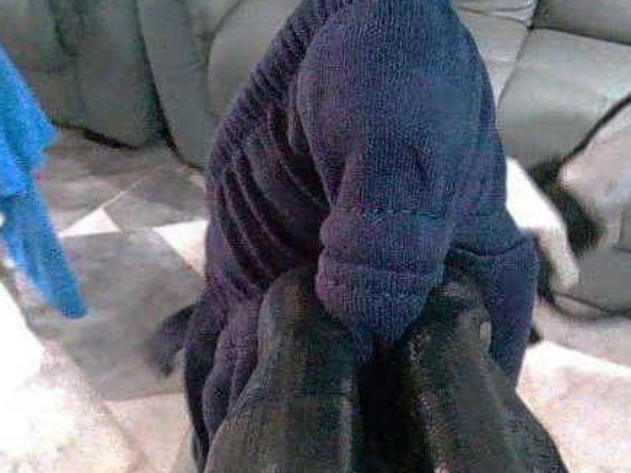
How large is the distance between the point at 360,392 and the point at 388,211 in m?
0.023

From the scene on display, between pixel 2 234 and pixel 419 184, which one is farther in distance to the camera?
pixel 2 234

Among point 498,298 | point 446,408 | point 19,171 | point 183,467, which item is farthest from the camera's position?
point 183,467

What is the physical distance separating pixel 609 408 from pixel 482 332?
4.008ft

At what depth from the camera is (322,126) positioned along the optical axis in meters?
0.083

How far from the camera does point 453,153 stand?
0.254 ft

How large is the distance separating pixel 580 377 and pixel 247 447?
1.264m

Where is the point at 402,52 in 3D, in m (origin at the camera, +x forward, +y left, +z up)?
(0.078, -0.011, 0.024)

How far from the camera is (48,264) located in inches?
37.07

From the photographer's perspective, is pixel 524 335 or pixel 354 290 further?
pixel 524 335

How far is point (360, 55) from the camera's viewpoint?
0.261 ft

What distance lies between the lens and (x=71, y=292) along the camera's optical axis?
3.241ft

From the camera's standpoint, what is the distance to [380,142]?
7.6cm

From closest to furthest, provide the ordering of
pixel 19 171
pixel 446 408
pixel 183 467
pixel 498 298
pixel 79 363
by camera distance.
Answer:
1. pixel 446 408
2. pixel 498 298
3. pixel 19 171
4. pixel 183 467
5. pixel 79 363

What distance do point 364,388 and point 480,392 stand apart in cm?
1.6

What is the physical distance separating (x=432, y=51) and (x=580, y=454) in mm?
1148

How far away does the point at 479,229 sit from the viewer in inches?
4.08

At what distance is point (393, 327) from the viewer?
73mm

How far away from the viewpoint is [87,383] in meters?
1.059

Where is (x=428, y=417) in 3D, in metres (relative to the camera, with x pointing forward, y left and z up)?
(0.061, -0.012, -0.019)

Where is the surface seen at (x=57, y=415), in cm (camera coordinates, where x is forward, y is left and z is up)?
(100.9, 45.1, -31.4)
